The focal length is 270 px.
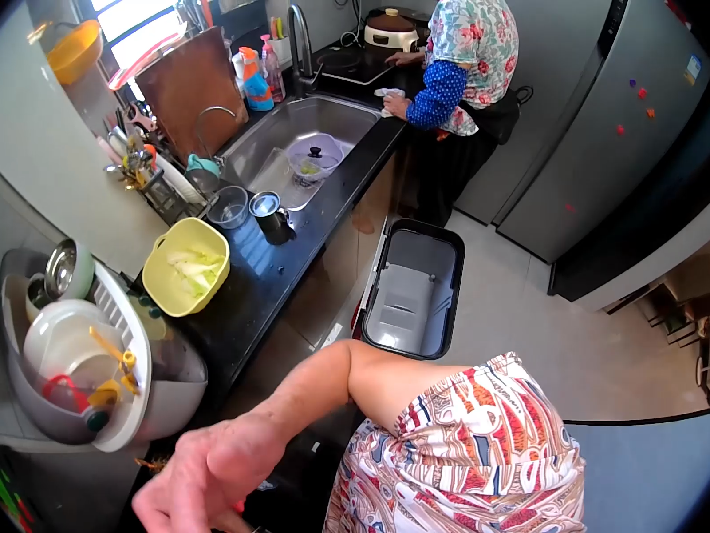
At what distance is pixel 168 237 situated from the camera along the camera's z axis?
0.552m

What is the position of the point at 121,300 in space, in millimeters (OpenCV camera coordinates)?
(-374, 56, 316)

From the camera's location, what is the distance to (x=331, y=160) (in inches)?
38.38

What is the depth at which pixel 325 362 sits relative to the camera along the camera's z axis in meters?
0.276

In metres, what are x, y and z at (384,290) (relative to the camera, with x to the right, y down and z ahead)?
(0.092, 0.075, 0.864)

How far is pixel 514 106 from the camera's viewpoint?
0.618m

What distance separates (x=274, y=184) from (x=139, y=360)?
0.810m

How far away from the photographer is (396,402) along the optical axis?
22.6 centimetres

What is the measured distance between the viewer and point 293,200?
91.8 cm

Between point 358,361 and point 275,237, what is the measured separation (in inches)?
18.54

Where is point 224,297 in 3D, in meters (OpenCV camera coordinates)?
(-0.306, 0.072, 0.589)

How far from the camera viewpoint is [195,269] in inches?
22.64

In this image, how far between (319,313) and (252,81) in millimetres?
992

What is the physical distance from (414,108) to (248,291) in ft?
2.145

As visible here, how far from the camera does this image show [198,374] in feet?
1.530

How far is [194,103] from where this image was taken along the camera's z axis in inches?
23.27
